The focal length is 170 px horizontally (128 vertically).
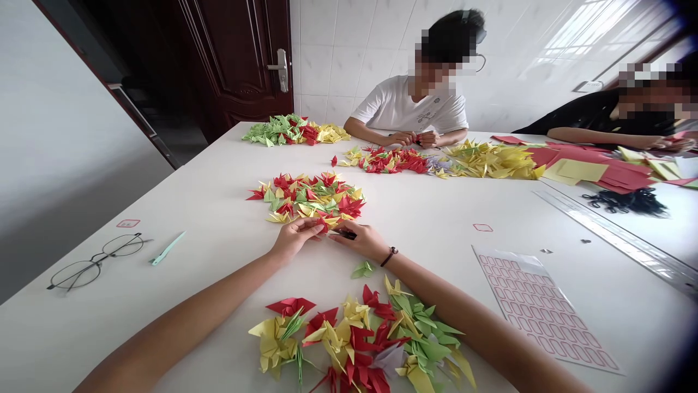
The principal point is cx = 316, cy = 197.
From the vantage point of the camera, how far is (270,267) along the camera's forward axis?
273 millimetres

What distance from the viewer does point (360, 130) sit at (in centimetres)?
82.5

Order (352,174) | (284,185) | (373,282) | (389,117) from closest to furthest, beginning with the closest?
(373,282) < (284,185) < (352,174) < (389,117)

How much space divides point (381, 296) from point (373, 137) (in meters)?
0.783

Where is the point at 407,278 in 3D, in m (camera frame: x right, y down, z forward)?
(0.150, 0.177, 0.284)

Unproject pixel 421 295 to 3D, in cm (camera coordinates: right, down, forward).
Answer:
(16.6, 20.5, 27.1)

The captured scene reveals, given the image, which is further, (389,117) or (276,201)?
(389,117)

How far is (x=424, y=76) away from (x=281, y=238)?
974mm

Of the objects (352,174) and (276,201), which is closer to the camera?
(276,201)

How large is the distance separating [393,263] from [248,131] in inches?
35.51

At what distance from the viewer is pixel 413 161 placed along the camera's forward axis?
63.3cm

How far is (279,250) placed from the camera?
287 millimetres

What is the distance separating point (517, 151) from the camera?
2.001 ft

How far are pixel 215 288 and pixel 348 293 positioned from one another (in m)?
0.205

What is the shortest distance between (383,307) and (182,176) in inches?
25.22

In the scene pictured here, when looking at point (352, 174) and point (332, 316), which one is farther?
point (352, 174)

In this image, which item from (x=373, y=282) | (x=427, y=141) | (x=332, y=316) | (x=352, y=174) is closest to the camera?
(x=332, y=316)

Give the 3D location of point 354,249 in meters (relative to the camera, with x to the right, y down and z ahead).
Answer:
(0.071, 0.127, 0.317)

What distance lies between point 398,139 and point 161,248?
0.873 meters

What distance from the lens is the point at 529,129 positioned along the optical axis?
1296 mm

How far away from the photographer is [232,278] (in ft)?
0.843

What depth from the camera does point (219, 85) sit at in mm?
1452

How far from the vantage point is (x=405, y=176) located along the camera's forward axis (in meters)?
0.589
